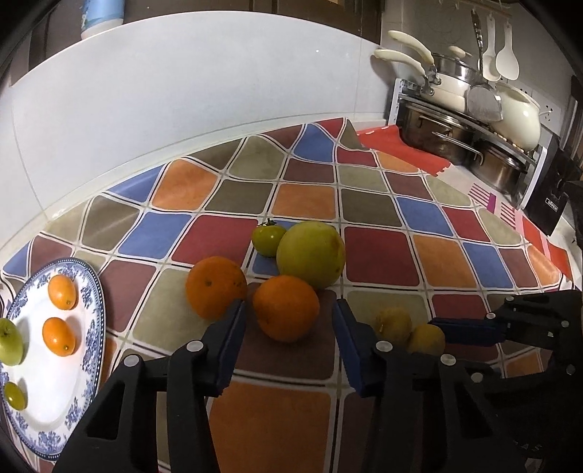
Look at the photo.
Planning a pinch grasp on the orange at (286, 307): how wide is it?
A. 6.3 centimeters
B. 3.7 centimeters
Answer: B
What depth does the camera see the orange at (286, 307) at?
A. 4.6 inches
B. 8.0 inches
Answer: A
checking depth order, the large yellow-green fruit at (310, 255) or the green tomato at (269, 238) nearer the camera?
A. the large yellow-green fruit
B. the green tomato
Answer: A
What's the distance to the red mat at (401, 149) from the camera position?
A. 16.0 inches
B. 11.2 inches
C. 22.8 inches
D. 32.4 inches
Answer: A
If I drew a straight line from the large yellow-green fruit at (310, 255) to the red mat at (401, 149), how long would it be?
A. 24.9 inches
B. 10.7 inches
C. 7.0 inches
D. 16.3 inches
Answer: D
